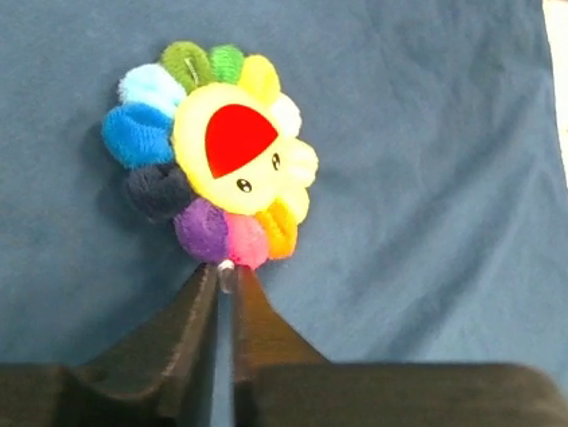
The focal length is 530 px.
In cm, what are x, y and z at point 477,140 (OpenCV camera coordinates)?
(9.2, -3.5, 25.7)

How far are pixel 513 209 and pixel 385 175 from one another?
0.099 metres

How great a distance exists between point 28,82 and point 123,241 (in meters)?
0.049

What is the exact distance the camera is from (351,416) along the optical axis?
1.26 inches

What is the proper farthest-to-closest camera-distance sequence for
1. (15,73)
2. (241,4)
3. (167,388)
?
(241,4) > (15,73) > (167,388)

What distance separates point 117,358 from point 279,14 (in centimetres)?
13.8

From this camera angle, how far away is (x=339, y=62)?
0.650 ft

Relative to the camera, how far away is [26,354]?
0.434 ft

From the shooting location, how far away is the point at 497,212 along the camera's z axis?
269mm

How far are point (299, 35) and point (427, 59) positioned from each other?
7.1 centimetres

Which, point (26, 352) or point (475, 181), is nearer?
point (26, 352)

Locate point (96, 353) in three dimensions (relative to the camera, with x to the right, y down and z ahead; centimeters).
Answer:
(-5.2, 3.9, 14.4)

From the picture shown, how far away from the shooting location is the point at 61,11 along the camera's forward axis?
138 millimetres

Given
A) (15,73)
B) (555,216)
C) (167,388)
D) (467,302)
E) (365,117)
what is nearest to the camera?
(167,388)

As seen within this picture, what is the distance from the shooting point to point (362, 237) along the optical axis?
209 mm

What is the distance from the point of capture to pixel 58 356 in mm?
137

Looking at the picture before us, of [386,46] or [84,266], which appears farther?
[386,46]

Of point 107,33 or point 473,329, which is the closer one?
point 107,33

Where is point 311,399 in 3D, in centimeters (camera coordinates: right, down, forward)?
(0.2, 1.1, 3.3)

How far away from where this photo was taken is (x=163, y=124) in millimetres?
141

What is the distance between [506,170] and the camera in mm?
273

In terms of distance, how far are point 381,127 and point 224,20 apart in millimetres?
79

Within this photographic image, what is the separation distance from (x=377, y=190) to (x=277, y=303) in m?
0.064
